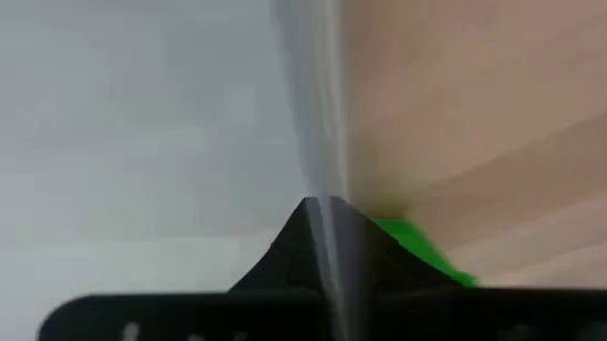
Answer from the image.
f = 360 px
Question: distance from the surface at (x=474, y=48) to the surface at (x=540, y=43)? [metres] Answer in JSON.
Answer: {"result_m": 0.028}

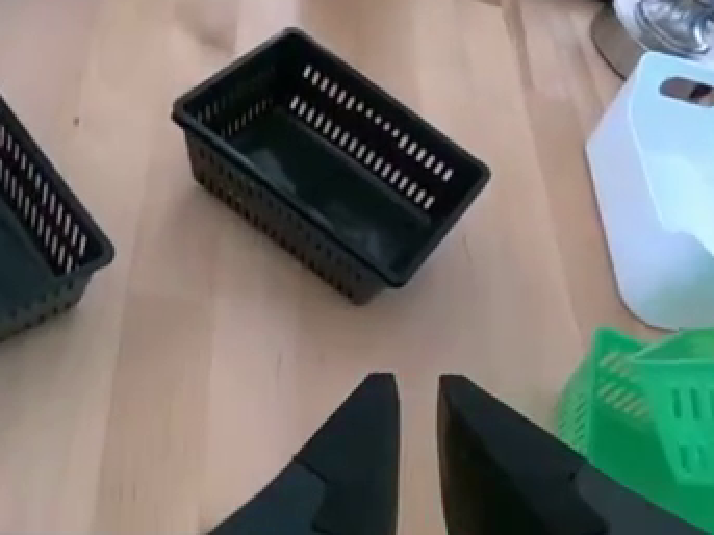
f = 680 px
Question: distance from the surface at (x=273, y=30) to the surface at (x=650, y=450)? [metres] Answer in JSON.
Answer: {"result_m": 0.391}

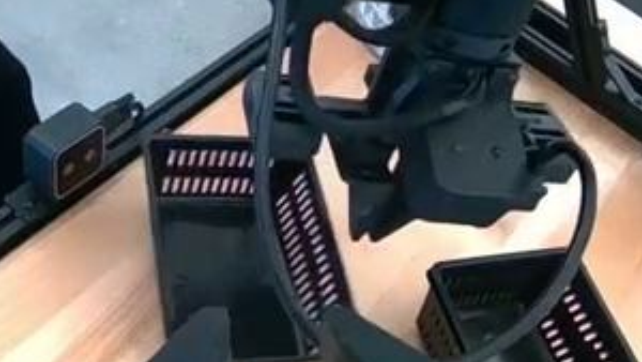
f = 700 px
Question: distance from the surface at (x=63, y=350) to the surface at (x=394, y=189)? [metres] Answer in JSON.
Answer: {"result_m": 0.212}

